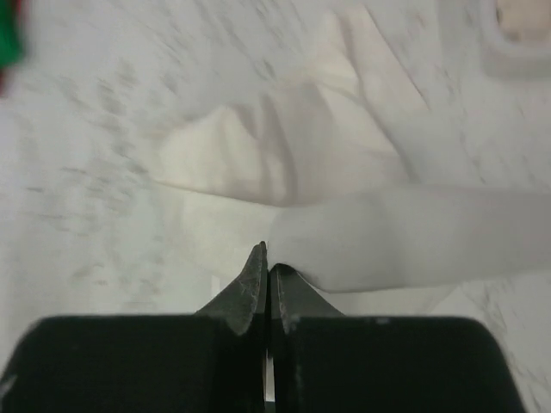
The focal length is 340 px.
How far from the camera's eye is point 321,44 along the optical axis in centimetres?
45.9

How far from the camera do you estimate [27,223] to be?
0.507 meters

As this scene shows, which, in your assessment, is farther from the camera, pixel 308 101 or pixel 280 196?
pixel 308 101

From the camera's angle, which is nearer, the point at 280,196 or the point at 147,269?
the point at 280,196

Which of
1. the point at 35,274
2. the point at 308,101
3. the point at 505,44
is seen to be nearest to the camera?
the point at 505,44

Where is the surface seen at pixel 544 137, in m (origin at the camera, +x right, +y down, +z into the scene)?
(0.310, -0.080, 0.382)

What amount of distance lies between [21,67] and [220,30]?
0.357 meters

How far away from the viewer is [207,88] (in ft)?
1.586

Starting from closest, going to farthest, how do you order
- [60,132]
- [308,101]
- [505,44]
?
[505,44] < [308,101] < [60,132]

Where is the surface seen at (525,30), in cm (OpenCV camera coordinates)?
(26.4, -18.6, 35.0)

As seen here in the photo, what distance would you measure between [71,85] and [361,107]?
0.456 metres

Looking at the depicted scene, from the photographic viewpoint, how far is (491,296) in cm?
36.6

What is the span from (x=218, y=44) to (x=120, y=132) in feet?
0.639

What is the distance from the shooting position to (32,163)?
1.723 feet

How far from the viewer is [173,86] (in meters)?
0.496

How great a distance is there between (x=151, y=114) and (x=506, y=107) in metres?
0.468

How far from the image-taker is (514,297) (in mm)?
361

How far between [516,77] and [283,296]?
45.4 centimetres

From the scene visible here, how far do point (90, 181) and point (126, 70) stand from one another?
0.594 feet

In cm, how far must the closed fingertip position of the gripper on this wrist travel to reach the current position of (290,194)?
24.6

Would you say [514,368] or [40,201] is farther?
[40,201]

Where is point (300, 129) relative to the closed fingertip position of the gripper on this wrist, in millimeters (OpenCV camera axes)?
(35, -120, 278)

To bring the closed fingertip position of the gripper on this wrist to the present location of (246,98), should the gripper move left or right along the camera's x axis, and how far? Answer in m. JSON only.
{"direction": "left", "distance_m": 0.036}

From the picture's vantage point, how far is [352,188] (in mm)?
408

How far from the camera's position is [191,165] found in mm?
376

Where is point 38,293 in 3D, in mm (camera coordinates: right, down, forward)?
(-341, 125, 482)

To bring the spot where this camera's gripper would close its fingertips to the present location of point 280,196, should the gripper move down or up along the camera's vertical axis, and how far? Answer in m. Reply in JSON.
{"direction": "up", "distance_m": 0.033}
